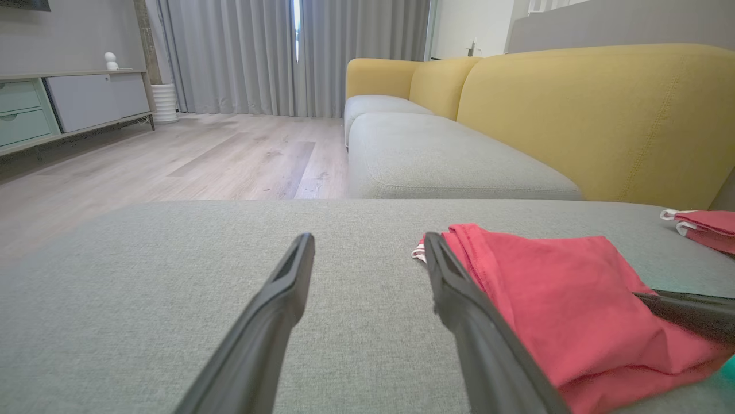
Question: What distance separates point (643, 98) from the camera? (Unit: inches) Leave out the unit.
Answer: 22.8

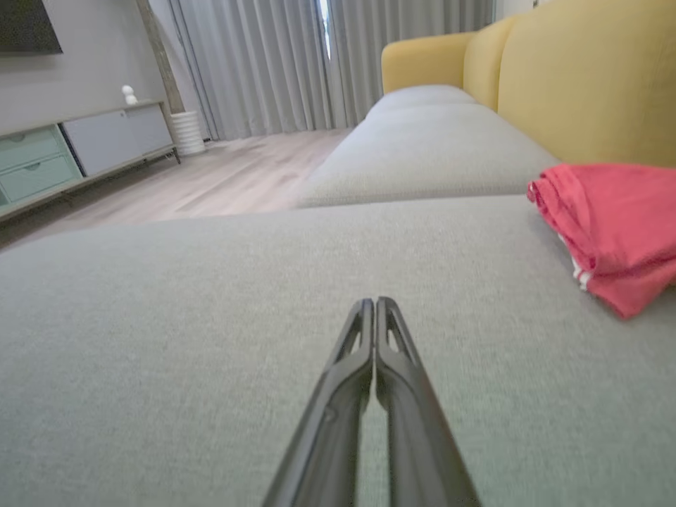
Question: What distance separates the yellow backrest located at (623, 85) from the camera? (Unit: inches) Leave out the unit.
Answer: 19.8

